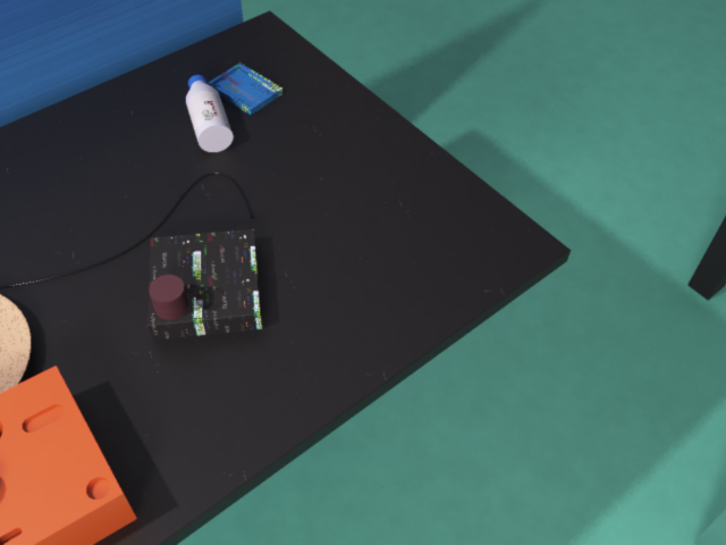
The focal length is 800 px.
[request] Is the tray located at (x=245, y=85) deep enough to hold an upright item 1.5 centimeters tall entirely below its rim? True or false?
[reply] False.
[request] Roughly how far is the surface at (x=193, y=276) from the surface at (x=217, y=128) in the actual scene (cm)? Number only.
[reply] 28.1
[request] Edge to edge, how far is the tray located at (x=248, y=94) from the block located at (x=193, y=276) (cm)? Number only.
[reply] 28.3
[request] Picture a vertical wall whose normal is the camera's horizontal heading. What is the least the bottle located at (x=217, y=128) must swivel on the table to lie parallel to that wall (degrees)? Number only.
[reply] 71
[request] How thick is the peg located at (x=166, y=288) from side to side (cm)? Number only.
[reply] 4.4
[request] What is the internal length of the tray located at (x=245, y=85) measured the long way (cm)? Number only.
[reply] 9.5
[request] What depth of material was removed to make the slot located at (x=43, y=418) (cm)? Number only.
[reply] 0.7
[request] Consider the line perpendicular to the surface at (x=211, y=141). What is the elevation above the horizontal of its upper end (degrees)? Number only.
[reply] 0
